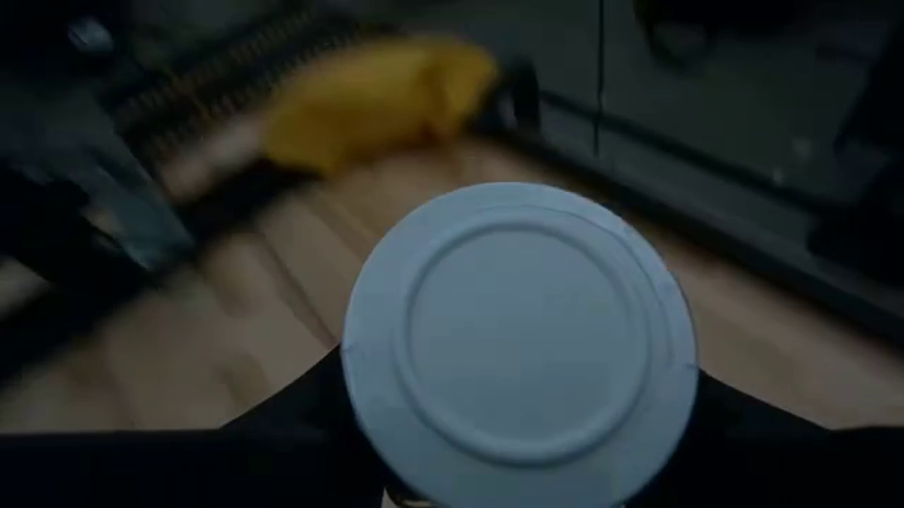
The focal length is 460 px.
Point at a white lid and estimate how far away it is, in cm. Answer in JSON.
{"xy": [519, 359], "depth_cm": 5.9}
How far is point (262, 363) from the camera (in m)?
0.350
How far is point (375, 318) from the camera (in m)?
0.066
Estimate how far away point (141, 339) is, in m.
0.387
